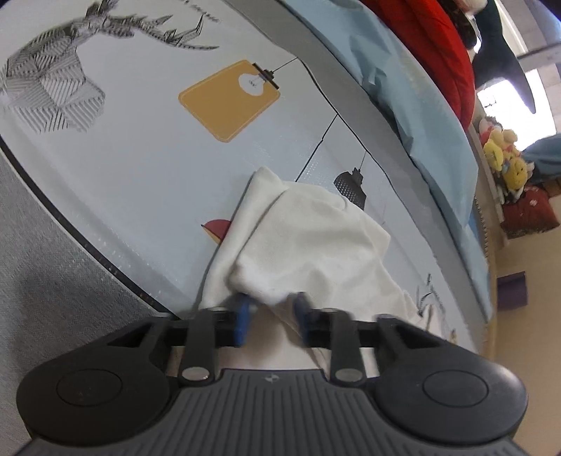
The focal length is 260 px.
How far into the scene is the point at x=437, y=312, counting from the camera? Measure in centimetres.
about 41.4 centimetres
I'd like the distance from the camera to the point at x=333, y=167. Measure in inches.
about 11.5 inches
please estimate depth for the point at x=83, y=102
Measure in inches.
about 5.1 inches
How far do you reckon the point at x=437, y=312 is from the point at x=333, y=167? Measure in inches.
about 13.9 inches
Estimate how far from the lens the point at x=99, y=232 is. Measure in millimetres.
about 130 millimetres
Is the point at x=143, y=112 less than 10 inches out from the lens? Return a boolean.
true
